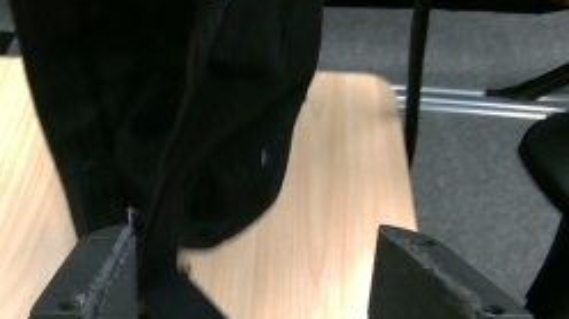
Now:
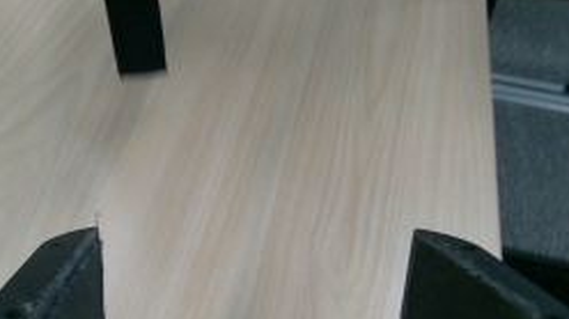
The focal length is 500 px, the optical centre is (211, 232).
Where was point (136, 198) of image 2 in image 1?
out of view
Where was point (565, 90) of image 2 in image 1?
[486, 95]
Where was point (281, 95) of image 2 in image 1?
[234, 272]
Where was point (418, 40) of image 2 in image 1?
[348, 188]
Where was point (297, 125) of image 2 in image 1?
[253, 305]
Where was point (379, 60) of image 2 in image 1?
[317, 218]
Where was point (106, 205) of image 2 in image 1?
out of view
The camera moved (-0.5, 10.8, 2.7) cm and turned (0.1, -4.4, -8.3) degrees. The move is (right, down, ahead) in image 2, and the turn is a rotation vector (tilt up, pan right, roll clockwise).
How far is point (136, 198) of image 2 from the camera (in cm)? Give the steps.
Same point in image 1: out of view, so can't triangulate
Estimated depth ≈ 24.5 cm
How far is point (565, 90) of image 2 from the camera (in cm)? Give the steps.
Same point in image 1: (486, 95)
Lens distortion: small
Without the rotation = (486, 95) rotated by (-0.1, 4.4, 8.3) degrees = (556, 135)
Shift in y = 135 - 90 = 45 px
Pixels from centre = 135 - 232 = -97 px
Depth = (focal length × move down - pixels from centre × move ahead) / shift = (500 × 10.8 - (-97) × 2.7) / 45 = (5400 - (-261.9)) / 45 = 5661.9 / 45 = 125.8 cm
